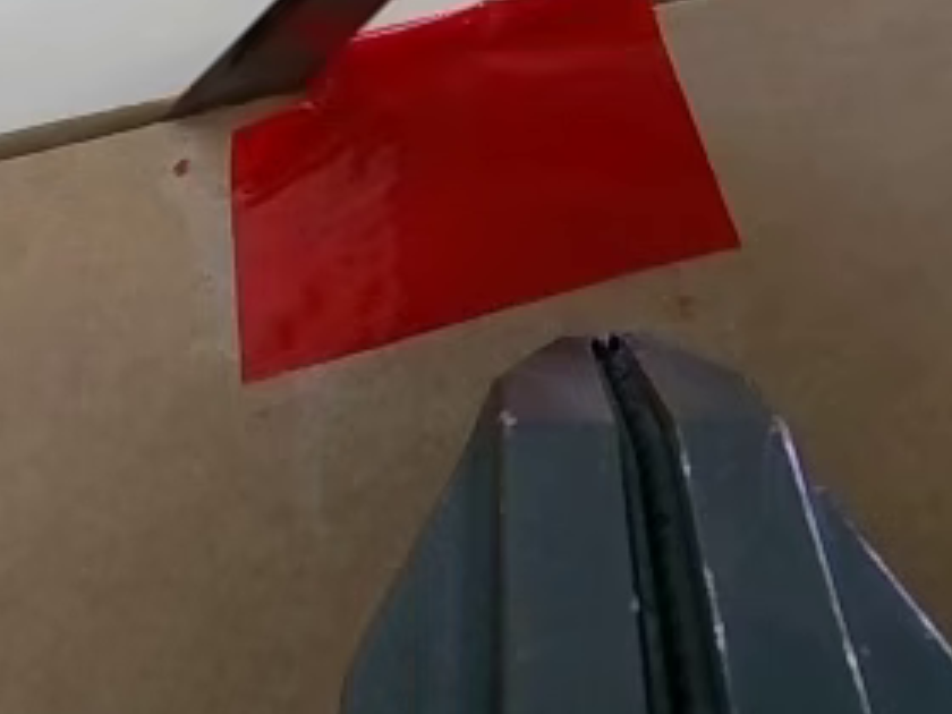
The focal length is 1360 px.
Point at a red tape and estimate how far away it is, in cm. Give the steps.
Pixel: (481, 158)
Opposite edges: (231, 230), (690, 102)
Apparent size = sqrt((690 - 231)^2 + (230 - 102)^2) = 477 px
Real size ≈ 4.4 cm
Distance from the camera = focal length * real size / apparent size = 1360 * 4.4 / 477 = 12.5 cm
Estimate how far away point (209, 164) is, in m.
0.13
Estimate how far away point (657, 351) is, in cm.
9.0
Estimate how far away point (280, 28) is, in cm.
13.4
